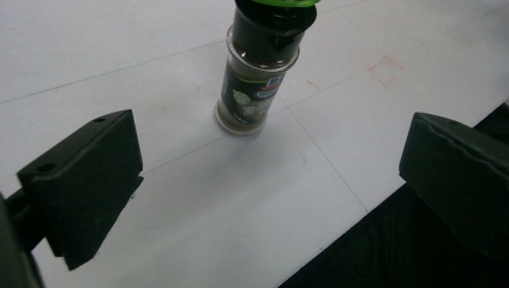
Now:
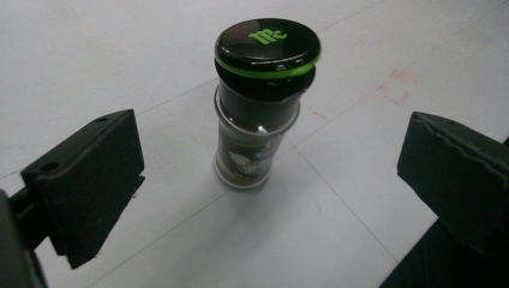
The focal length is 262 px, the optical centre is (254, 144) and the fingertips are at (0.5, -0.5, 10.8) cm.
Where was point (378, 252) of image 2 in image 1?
[352, 202]
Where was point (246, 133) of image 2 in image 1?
[251, 67]
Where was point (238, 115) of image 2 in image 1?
[246, 48]
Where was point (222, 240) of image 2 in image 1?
[216, 175]
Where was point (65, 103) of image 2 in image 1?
[79, 42]
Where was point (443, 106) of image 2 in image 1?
[424, 92]
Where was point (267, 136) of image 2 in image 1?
[269, 72]
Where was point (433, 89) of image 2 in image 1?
[417, 77]
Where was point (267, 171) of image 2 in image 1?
[262, 118]
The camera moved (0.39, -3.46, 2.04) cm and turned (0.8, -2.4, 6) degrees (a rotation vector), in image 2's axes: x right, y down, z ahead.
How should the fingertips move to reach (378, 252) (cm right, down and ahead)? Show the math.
Same point in image 1: (352, 202)
Lens distortion: small
Without the rotation = (352, 202) rotated by (-0.8, 2.4, -6) degrees = (371, 196)
Parallax in y = 196 - 252 = -56 px
Pixels from centre = 196 - 144 = 52 px
Depth = (focal length × move down - pixels from centre × move ahead) / parallax = (262 × (-3.46) - 52 × 2.04) / (-56) = (-906.52 - 106.08) / (-56) = -1012.6 / (-56) = 18.1 cm
Right of the camera = (x - centre x) × depth / focal length = (378 - 254) × 18.1 / 262 = 8.6 cm
Down from the camera = (y - centre y) × depth / focal length = (252 - 144) × 18.1 / 262 = 7.5 cm
From the fingertips = (right, down, depth) - fingertips = (8.6, 7.5, 18.1) - (0.5, -0.5, 10.8) = (8.1, 8.0, 7.3) cm
Is that point where the fingertips would close? no
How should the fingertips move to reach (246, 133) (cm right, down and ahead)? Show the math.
Same point in image 1: (251, 67)
Lens distortion: small
Without the rotation = (251, 67) rotated by (-0.8, 2.4, -6) degrees = (254, 71)
Parallax in y = 71 - 133 = -62 px
Pixels from centre = 71 - 144 = -73 px
Depth = (focal length × move down - pixels from centre × move ahead) / parallax = (262 × (-3.46) - (-73) × 2.04) / (-62) = (-906.52 - (-148.92)) / (-62) = -757.6 / (-62) = 12.2 cm
Right of the camera = (x - centre x) × depth / focal length = (246 - 254) × 12.2 / 262 = -0.4 cm
Down from the camera = (y - centre y) × depth / focal length = (133 - 144) × 12.2 / 262 = -0.5 cm
From the fingertips = (right, down, depth) - fingertips = (-0.4, -0.5, 12.2) - (0.5, -0.5, 10.8) = (-0.9, 0.0, 1.4) cm
Is that point where the fingertips would close? maybe
